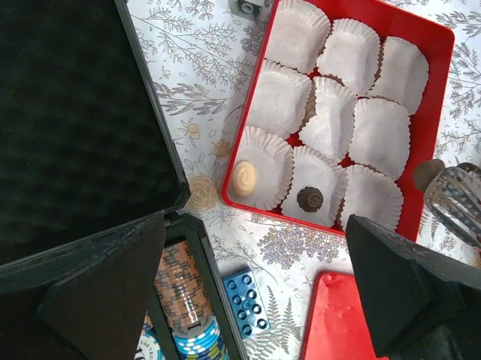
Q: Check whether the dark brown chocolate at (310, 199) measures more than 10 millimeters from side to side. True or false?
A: true
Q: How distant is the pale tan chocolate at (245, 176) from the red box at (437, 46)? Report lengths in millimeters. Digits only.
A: 266
